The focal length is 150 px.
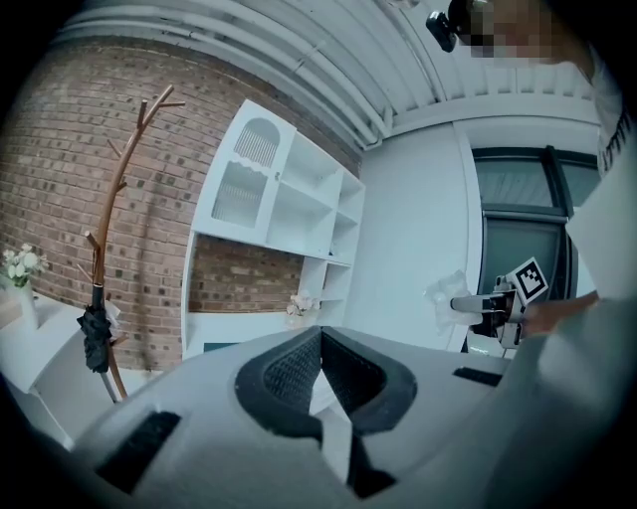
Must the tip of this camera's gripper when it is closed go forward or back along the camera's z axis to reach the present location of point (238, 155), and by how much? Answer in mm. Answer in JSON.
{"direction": "forward", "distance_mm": 398}

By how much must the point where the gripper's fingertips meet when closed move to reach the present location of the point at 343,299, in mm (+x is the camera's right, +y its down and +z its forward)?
(182, 289, 976)

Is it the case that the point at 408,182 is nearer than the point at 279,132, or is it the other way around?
the point at 279,132

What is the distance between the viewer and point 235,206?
0.544 m

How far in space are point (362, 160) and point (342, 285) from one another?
150.7cm

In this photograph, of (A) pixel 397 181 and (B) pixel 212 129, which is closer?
(B) pixel 212 129

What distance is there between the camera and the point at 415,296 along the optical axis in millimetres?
1023

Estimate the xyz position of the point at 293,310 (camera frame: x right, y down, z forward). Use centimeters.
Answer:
(-15.9, 35.8, 90.6)

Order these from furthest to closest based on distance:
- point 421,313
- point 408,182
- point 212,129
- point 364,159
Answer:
point 364,159
point 408,182
point 421,313
point 212,129

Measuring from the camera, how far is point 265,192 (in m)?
0.606

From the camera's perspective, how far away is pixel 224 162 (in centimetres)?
47.8

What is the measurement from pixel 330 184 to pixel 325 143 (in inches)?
24.03

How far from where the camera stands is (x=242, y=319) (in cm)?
81.0

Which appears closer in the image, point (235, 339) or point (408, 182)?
point (235, 339)

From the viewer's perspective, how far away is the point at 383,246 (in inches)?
50.52

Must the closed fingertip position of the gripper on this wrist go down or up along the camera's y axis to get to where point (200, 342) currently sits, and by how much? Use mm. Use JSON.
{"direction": "down", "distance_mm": 362}

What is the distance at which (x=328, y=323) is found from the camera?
1128 millimetres

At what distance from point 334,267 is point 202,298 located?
0.946 m

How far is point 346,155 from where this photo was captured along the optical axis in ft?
4.725

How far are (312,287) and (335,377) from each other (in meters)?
0.892

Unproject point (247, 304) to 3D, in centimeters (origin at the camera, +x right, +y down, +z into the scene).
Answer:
(-46.7, 33.5, 90.9)

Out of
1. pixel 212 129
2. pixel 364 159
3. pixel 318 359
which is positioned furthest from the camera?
pixel 364 159

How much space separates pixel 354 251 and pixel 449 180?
1024mm

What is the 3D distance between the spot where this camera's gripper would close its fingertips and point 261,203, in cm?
61.4

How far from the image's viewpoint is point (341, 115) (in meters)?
1.091

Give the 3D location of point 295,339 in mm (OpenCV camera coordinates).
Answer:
(-15, 55, 89)

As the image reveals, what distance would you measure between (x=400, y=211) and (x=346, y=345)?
4.656 feet
